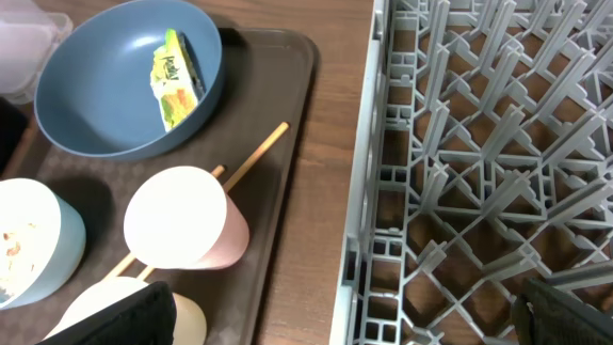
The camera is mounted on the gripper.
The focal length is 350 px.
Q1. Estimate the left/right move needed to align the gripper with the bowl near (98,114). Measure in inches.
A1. 11 in left.

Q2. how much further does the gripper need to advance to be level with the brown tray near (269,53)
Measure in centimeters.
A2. Roughly 36 cm.

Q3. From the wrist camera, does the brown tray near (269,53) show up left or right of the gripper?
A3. Left.

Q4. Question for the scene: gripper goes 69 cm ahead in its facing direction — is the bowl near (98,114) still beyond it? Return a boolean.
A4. False

